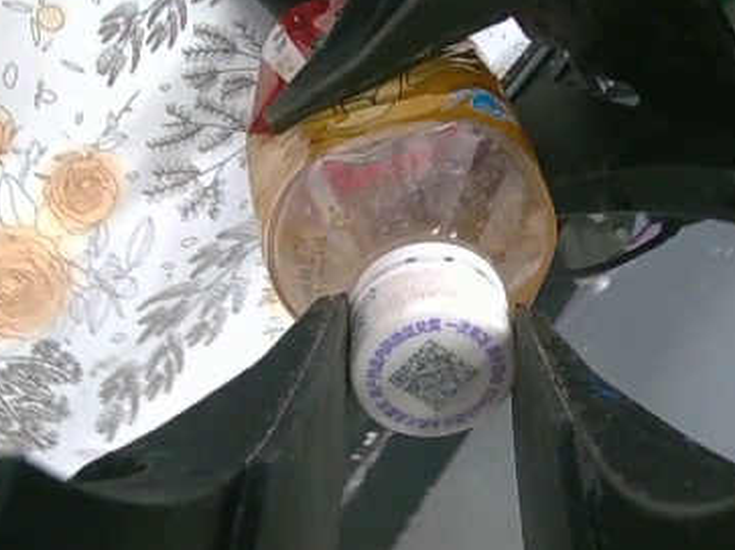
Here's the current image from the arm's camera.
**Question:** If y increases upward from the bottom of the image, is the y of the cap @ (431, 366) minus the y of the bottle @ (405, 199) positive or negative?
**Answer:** Negative

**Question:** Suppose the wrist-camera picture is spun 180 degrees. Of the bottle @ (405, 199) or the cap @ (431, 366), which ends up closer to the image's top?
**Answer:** The cap

